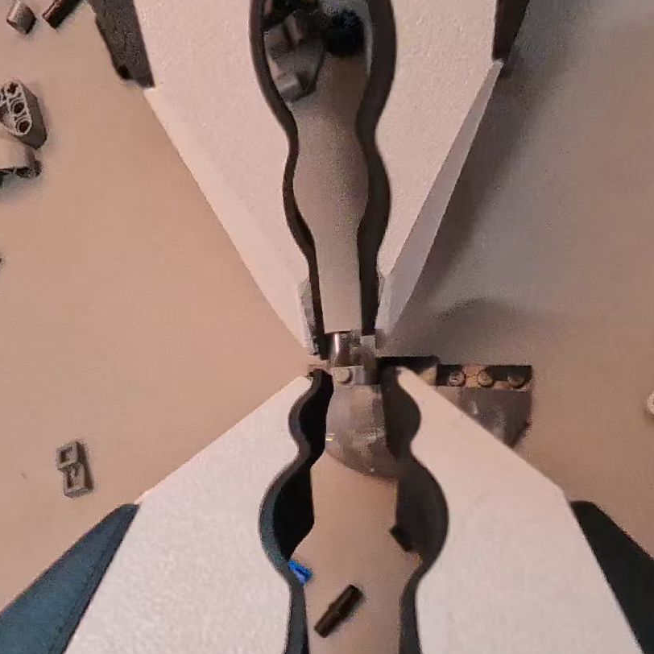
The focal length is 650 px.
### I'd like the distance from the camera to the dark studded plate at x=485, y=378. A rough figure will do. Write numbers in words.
seven inches

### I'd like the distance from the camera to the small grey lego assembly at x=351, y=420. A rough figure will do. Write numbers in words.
seven inches

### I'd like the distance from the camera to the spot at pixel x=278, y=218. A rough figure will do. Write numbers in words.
five inches

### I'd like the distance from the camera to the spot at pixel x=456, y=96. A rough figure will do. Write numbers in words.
five inches

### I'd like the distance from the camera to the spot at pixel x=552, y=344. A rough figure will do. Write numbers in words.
seven inches

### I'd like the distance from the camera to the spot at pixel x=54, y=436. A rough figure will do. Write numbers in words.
nine inches

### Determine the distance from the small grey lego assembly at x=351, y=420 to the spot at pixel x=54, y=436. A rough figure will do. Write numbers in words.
four inches

